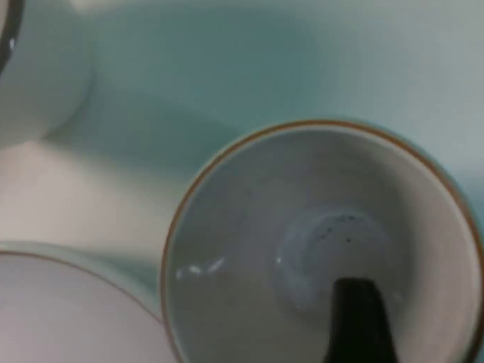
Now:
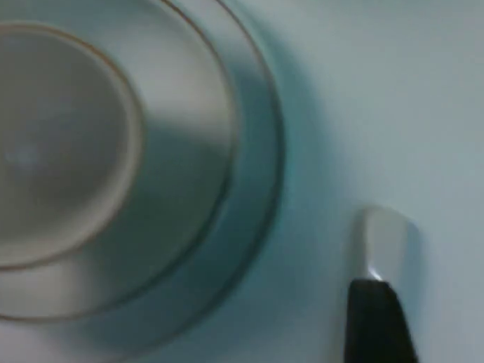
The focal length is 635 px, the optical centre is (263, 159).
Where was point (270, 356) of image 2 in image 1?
out of view
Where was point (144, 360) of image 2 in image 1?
out of view
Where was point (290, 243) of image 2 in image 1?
out of view
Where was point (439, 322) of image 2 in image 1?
out of view
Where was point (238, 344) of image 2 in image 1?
out of view
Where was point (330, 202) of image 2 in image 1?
out of view
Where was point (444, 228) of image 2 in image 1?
out of view
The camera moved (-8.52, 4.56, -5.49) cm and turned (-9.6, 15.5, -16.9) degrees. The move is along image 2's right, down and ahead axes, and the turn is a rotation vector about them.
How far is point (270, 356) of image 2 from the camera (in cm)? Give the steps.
Match in image 1: out of view, so can't triangulate
Depth by eye ≈ 27.2 cm
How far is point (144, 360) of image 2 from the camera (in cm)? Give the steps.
Match in image 1: out of view, so can't triangulate
Depth by eye ≈ 27.0 cm
